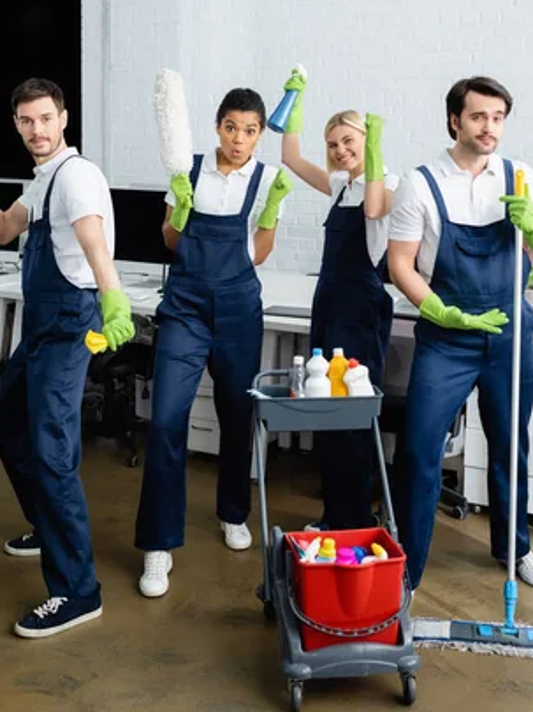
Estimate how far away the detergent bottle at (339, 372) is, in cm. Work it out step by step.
Edge pixels: (338, 348), (337, 397)
Physical size ≈ 14.3 cm
Size in pixels = √((338 − 337)² + (397 − 348)²) = 49 px
Focal length ≈ 1040 px
Depth = focal length × physical size ÷ size in pixels = 1040 × 14.3 ÷ 49 = 303.5 cm
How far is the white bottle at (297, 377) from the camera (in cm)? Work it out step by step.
Edge pixels: (297, 355), (297, 398)
Physical size ≈ 12.3 cm
Size in pixels = 398 − 355 = 43 px
Depth = focal length × physical size ÷ size in pixels = 1040 × 12.3 ÷ 43 = 297.5 cm
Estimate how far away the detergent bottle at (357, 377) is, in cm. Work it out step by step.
Edge pixels: (353, 358), (362, 397)
Physical size ≈ 11.2 cm
Size in pixels = √((362 − 353)² + (397 − 358)²) = 40 px
Depth = focal length × physical size ÷ size in pixels = 1040 × 11.2 ÷ 40 = 291.2 cm
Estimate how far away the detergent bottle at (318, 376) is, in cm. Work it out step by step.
Edge pixels: (315, 348), (317, 398)
Physical size ≈ 14.0 cm
Size in pixels = √((317 − 315)² + (398 − 348)²) = 50 px
Depth = focal length × physical size ÷ size in pixels = 1040 × 14.0 ÷ 50 = 291.2 cm
